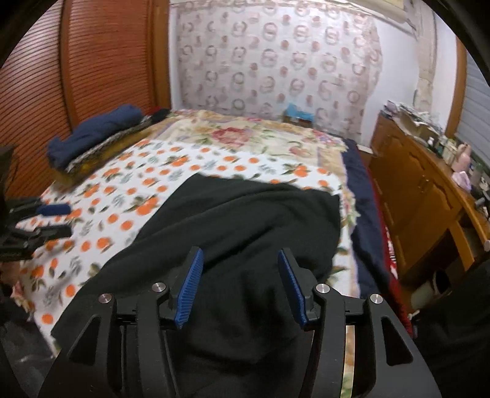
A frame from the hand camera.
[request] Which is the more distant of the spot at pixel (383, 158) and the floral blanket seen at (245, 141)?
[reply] It's the spot at pixel (383, 158).
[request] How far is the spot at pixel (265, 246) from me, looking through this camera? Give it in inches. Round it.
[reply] It's about 7 inches away.
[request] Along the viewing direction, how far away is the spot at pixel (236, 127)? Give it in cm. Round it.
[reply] Close to 124 centimetres.
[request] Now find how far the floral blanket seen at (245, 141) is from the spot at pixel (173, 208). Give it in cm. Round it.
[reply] 94 centimetres
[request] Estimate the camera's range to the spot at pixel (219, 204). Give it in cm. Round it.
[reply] Somewhere near 23 centimetres.
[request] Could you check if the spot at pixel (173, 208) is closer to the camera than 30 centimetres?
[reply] yep
